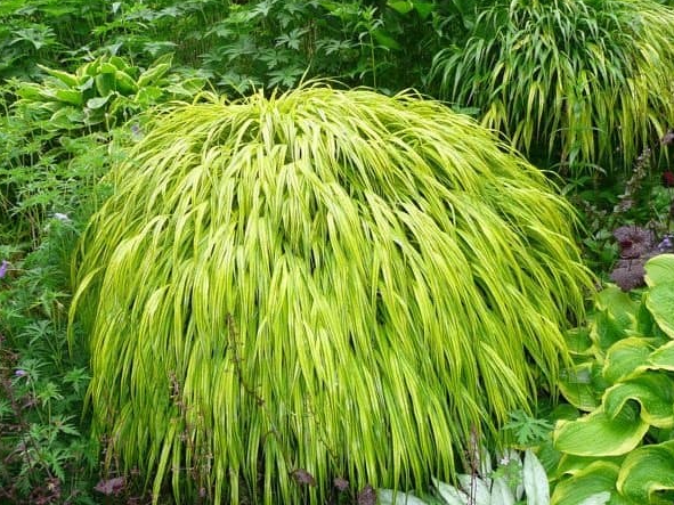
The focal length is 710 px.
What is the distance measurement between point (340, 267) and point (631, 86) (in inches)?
73.8

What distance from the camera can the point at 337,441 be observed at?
1.82 metres

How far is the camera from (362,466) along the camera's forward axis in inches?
71.1

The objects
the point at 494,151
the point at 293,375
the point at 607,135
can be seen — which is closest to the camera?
the point at 293,375

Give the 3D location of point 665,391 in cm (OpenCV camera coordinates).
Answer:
(86, 37, 187)

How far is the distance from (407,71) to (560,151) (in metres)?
0.85

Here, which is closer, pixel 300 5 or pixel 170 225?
pixel 170 225

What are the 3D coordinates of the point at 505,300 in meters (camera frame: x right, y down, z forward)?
(0.49, 0.14, 2.07)

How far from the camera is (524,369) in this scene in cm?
210

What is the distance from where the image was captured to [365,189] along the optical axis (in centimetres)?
218

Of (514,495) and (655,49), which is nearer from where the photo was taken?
(514,495)

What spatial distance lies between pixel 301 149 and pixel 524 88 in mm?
1346

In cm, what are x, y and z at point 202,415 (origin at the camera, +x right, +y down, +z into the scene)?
(-35, 42, 183)

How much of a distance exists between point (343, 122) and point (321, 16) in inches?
55.8

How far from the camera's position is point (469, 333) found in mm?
1999

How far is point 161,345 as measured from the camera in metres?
1.95

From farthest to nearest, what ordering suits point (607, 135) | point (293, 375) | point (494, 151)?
point (607, 135) > point (494, 151) > point (293, 375)

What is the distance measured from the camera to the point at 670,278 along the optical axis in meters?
2.12

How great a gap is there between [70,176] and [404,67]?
6.02 feet

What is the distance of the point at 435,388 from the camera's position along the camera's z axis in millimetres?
1919

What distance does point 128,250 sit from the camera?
6.81 feet

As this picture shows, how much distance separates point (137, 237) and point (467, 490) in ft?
3.84

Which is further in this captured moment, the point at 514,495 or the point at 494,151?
the point at 494,151
